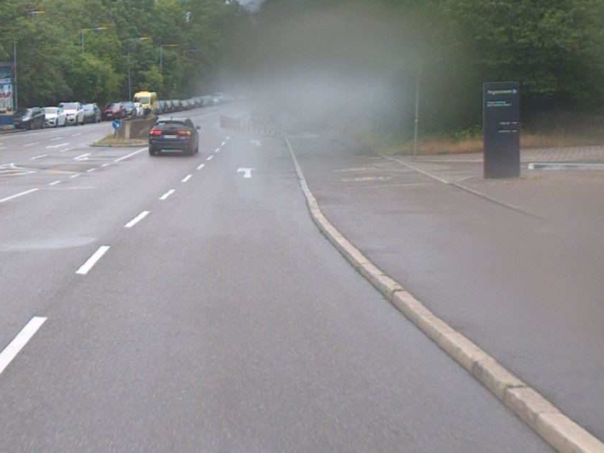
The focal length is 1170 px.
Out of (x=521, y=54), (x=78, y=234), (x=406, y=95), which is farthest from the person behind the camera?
(x=406, y=95)

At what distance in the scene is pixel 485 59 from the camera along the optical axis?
42266mm

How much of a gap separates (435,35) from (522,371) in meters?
36.2

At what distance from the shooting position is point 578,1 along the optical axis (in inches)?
1662

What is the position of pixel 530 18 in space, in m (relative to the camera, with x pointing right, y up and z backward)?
(8.10, 7.07, -42.14)

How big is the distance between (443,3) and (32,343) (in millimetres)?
35220

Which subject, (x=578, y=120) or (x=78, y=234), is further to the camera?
(x=578, y=120)

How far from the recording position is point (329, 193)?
83.7 ft

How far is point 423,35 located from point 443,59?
231cm

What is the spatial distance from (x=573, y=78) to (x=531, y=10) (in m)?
4.14

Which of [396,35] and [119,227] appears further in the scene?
[396,35]

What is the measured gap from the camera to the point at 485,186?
82.4ft

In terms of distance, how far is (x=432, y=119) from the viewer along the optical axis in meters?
50.3

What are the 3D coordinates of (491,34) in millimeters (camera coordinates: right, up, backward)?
(6628, 6441, -41528)

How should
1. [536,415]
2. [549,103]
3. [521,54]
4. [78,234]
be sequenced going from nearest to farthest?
[536,415] → [78,234] → [521,54] → [549,103]

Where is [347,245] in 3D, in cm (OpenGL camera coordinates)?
(60, -24, -1588)

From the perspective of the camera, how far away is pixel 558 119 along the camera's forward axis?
159 ft

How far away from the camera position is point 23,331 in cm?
905

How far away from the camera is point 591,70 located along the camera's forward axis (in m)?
47.3

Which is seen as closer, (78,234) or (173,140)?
(78,234)

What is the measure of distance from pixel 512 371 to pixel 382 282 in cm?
503

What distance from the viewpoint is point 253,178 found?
31.7 m

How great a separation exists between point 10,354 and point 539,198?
14787mm
